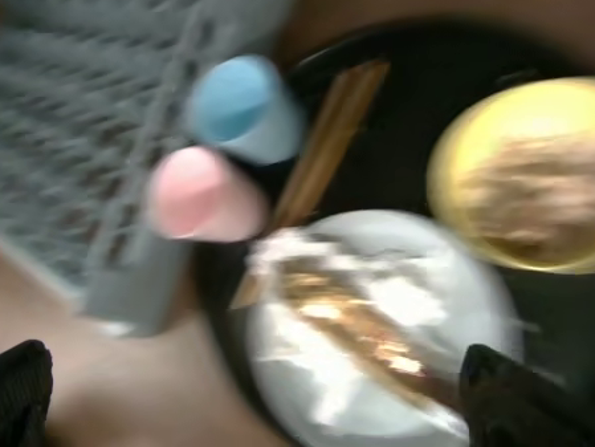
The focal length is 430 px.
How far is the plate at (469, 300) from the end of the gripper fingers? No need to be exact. Around 10 in, I'd say.
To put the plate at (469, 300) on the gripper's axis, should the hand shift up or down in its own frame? The gripper should go down.
